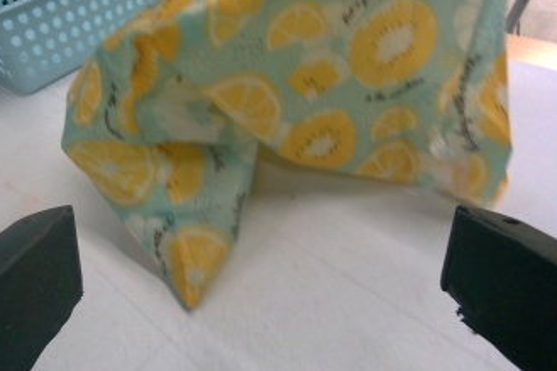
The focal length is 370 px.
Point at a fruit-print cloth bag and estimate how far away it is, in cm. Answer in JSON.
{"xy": [352, 80], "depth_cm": 20.4}
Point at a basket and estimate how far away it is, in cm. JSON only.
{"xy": [27, 34], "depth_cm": 34.0}
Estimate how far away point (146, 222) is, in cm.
21.0
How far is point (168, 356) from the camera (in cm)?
19.4
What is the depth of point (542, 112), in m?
0.29
